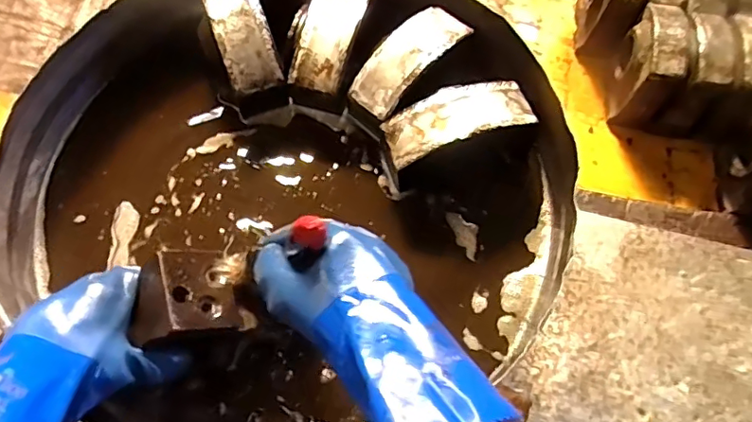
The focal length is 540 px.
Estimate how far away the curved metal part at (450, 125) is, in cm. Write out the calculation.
Edge pixels: (386, 141), (522, 93)
Real span ≈ 15.4 cm
Apparent span = √((522 - 386)² + (141 - 93)²) = 144 px
Depth = focal length · real span / apparent span = 540 · 15.4 / 144 = 57.8 cm
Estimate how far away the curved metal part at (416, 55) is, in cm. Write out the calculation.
Edge pixels: (359, 104), (450, 15)
Real span ≈ 14.7 cm
Apparent span = √((450 - 359)² + (104 - 15)²) = 127 px
Depth = focal length · real span / apparent span = 540 · 14.7 / 127 = 62.5 cm
